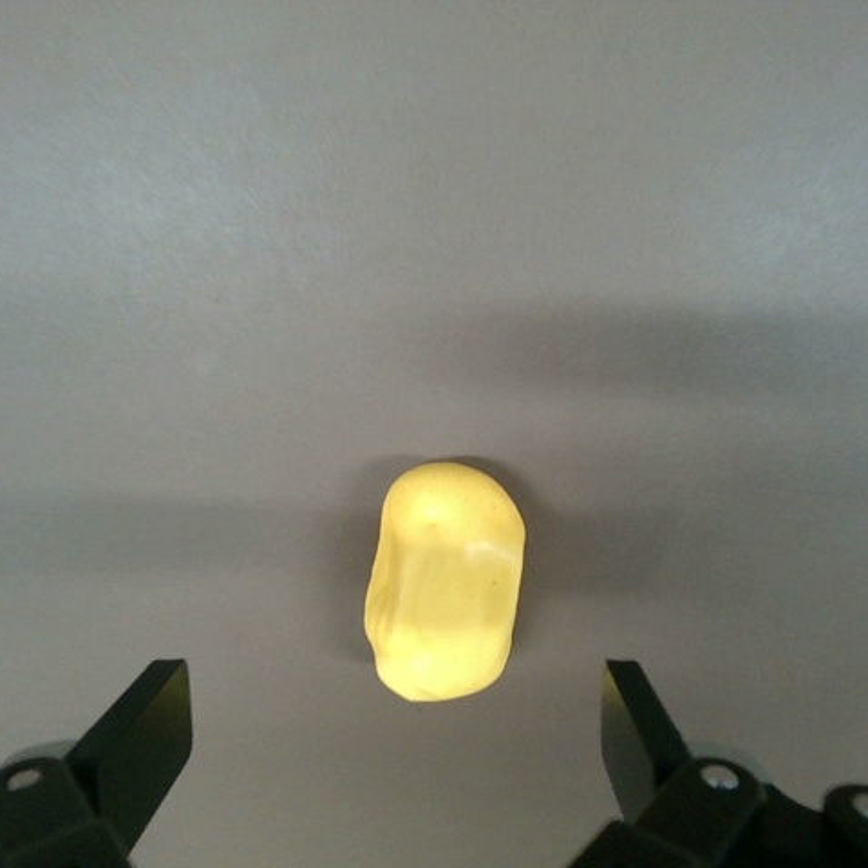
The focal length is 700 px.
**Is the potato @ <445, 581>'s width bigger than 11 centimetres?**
no

